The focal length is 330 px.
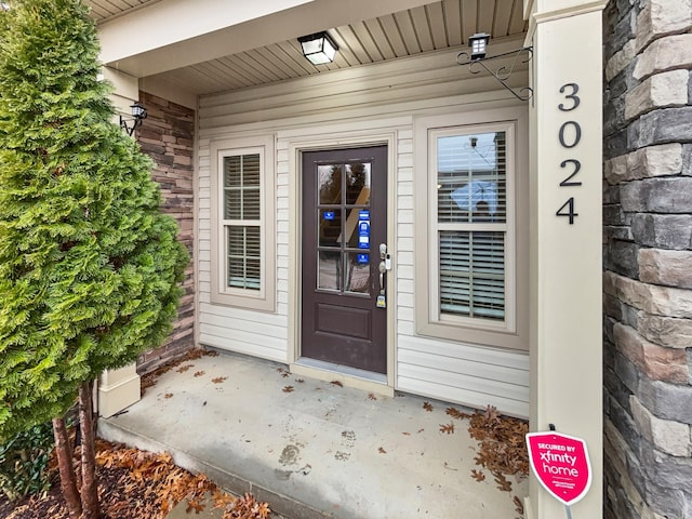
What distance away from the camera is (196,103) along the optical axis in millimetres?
3680

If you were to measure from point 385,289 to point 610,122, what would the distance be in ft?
6.37

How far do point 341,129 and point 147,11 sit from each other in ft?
5.17

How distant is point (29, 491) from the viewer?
6.64 ft

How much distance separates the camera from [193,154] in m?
3.72

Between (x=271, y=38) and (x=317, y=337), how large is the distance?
2.49 metres

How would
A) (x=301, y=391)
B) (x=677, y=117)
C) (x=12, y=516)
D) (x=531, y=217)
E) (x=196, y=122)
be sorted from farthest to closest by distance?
(x=196, y=122) → (x=301, y=391) → (x=12, y=516) → (x=531, y=217) → (x=677, y=117)

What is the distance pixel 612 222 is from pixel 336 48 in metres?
2.28

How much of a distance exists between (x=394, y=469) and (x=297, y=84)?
3.25 metres

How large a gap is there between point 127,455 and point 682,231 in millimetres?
3158

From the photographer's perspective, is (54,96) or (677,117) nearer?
(677,117)

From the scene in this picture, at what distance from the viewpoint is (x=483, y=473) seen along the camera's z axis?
1.98 metres

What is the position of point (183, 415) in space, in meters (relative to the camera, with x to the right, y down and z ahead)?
(-1.26, 1.21, 2.57)

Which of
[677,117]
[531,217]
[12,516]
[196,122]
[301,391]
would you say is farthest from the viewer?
[196,122]

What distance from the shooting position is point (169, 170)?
3.47 m

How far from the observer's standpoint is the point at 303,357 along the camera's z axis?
3.39 m

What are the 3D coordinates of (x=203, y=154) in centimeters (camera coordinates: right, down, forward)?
(-158, -117, 371)

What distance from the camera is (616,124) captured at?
132 cm

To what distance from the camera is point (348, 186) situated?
10.2ft

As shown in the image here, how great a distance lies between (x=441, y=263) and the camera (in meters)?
2.79

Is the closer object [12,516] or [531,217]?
[531,217]

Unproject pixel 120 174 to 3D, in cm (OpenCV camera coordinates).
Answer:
(-113, -43, 167)

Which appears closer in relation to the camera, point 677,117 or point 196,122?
point 677,117
